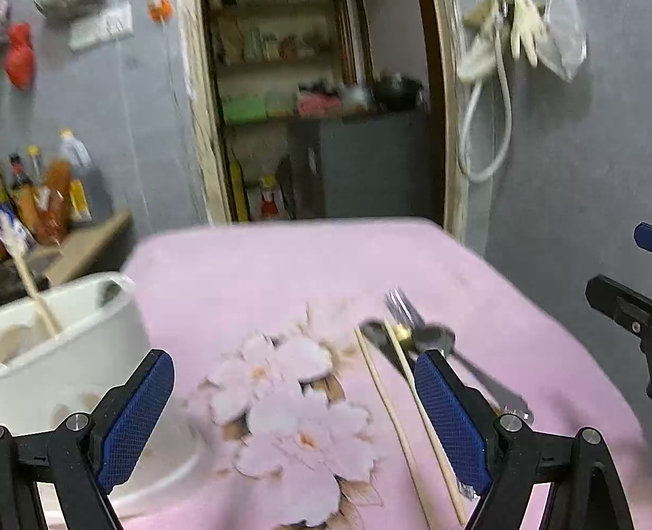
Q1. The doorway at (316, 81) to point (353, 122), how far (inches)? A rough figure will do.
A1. I get 40 in.

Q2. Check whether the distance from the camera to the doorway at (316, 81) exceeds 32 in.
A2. Yes

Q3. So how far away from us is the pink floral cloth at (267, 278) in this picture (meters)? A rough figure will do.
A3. Close to 0.37 m.

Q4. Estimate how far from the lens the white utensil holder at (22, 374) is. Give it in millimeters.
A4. Close to 79 mm.

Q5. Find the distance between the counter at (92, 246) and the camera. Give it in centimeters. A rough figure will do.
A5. Its depth is about 53 cm.

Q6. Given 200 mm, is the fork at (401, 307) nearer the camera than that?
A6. No

